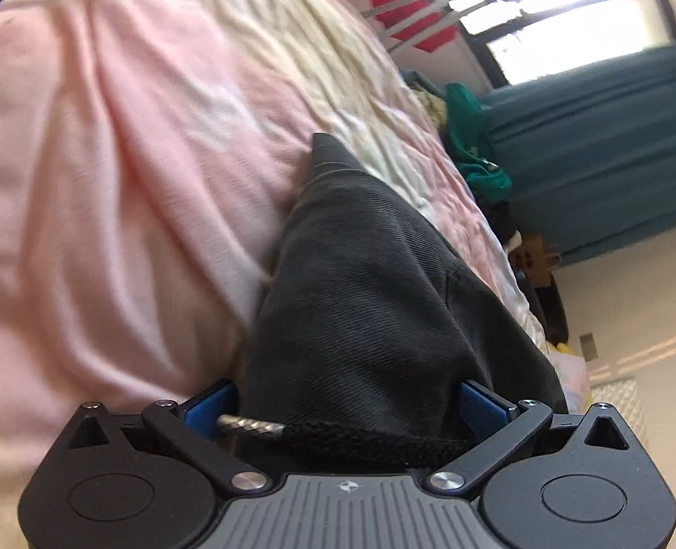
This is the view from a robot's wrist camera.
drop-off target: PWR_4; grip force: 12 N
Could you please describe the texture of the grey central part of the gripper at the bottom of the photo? Fine parallel ridges
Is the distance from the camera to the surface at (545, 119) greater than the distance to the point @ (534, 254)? No
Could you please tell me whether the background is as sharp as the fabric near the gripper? No, the background looks softer and blurrier than the fabric near the gripper.
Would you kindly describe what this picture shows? A gripper with two dark fingers is at a dark piece of fabric lying on a rumpled pink and cream cloth, with a blue-grey curtain and a bright window in the background.
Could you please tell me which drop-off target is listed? The drop-off target listed is PWR_4.
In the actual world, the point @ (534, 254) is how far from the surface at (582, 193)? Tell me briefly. ~0.5 m
